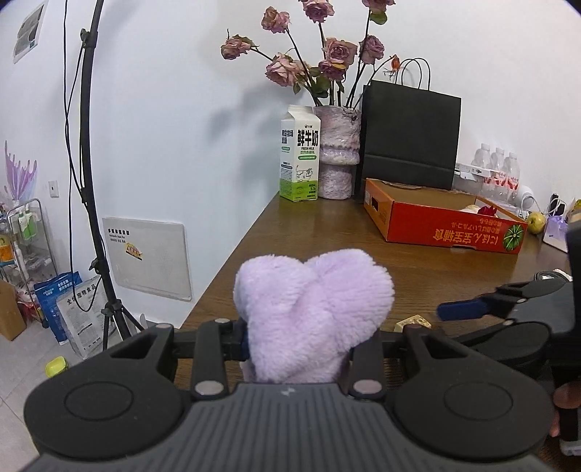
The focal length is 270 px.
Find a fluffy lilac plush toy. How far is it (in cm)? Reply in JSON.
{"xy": [312, 309], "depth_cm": 8.1}
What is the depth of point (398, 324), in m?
0.22
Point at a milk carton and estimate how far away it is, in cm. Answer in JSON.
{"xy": [300, 153], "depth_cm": 60.2}
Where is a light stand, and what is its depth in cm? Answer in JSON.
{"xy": [88, 187], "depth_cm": 49.0}
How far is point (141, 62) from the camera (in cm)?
68.9
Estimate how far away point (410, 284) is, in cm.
31.3
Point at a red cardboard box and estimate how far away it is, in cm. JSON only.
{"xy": [447, 227], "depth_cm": 41.1}
